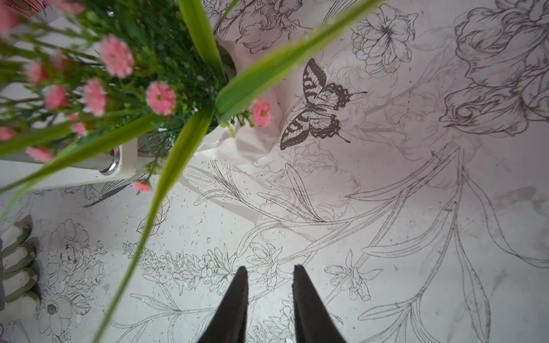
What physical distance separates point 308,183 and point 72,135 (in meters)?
0.166

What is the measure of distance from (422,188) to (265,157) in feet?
0.463

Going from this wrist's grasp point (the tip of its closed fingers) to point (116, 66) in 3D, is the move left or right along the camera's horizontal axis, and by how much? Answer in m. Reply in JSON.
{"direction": "left", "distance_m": 0.049}

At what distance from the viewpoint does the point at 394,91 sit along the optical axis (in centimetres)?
17.2

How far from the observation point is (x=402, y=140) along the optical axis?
16.6 centimetres

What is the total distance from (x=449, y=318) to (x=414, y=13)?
0.237m

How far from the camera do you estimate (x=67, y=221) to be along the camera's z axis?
1.001 feet

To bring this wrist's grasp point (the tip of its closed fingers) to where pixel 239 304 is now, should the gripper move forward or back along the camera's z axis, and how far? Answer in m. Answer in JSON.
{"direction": "back", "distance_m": 0.024}

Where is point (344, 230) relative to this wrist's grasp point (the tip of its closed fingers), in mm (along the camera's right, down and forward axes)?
(68, 2, 80)

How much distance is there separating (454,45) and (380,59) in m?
0.054

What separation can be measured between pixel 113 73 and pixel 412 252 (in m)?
0.213

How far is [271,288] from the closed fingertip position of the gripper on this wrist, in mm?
114

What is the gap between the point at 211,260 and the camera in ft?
0.708

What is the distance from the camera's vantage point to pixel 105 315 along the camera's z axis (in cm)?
26.1

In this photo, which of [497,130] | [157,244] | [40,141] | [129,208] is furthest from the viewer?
[129,208]

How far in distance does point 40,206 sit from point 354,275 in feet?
1.636

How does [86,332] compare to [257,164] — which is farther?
[86,332]

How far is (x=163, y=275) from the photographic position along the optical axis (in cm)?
23.5

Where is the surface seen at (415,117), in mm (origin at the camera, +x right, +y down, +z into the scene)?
(125, -40, 165)

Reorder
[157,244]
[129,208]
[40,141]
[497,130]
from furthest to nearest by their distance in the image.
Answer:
[129,208] → [157,244] → [497,130] → [40,141]

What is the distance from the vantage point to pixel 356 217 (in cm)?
17.3

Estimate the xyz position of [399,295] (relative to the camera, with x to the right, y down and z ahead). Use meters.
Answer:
(0.106, 0.097, 0.157)

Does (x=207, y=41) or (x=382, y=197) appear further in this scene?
(x=382, y=197)

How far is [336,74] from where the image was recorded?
0.621ft

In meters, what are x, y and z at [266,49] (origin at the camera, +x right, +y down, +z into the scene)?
(-0.003, -0.125, 0.217)

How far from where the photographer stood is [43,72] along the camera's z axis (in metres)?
0.073

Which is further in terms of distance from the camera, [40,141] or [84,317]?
[84,317]
